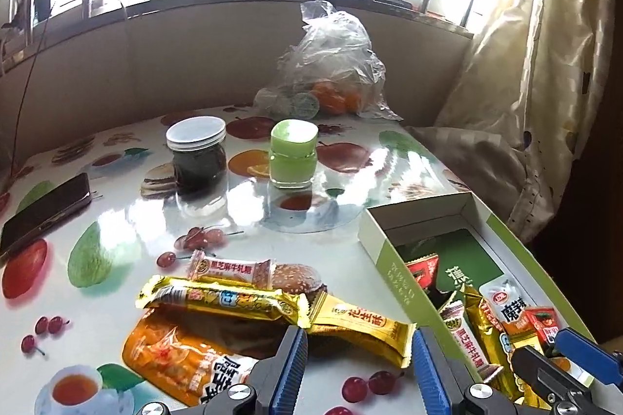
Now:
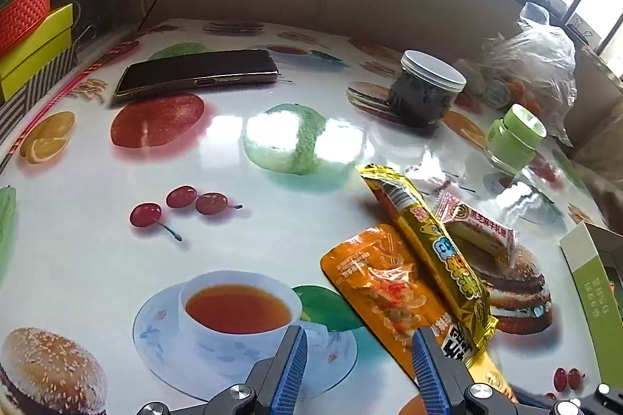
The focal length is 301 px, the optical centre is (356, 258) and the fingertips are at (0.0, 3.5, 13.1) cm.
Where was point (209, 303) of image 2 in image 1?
[61, 390]
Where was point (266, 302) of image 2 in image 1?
[84, 382]
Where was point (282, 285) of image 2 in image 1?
[92, 369]
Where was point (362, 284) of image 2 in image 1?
[146, 360]
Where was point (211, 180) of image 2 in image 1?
[54, 307]
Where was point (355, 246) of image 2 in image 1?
[135, 335]
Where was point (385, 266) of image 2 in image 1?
[157, 340]
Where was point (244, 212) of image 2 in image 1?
[71, 325]
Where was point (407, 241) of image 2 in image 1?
[170, 312]
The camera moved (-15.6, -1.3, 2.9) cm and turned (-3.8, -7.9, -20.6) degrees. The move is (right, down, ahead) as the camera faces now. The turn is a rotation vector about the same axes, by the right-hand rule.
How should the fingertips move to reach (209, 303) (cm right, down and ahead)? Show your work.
Same point in image 1: (61, 390)
Lens distortion: too large to triangulate
Estimated depth: about 13.2 cm
Right of the camera: about -7.1 cm
Down from the camera: about 2.2 cm
Offset = (right, down, depth) - fingertips = (-7.1, 2.2, 13.2) - (0.0, 3.5, 13.1) = (-7.1, -1.3, 0.1) cm
Is that point where the fingertips would close? no
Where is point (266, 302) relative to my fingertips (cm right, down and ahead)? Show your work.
Same point in image 1: (84, 382)
Lens distortion: too large to triangulate
Estimated depth: about 14.3 cm
Right of the camera: about -4.4 cm
Down from the camera: about 2.2 cm
Offset = (right, down, depth) - fingertips = (-4.4, 2.2, 14.3) - (0.0, 3.5, 13.1) = (-4.4, -1.3, 1.2) cm
Is that point where the fingertips would close? no
